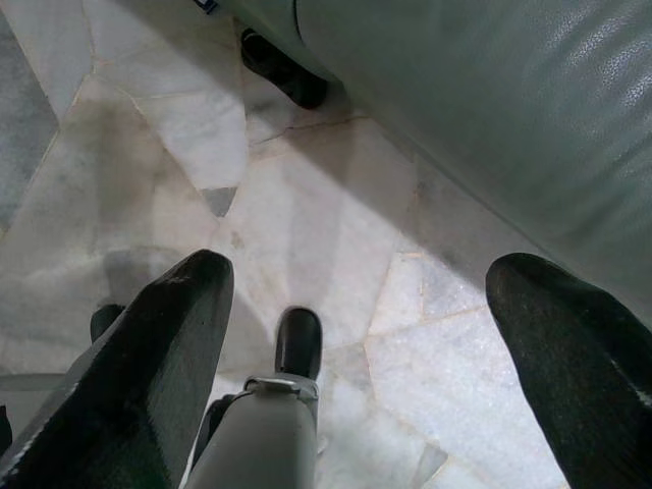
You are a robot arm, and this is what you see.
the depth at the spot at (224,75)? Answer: 27 in.
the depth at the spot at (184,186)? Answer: 27 in.
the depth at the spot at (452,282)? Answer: 26 in.
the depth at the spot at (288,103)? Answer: 27 in.
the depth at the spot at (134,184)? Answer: 27 in.
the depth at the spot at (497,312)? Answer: 4 in.
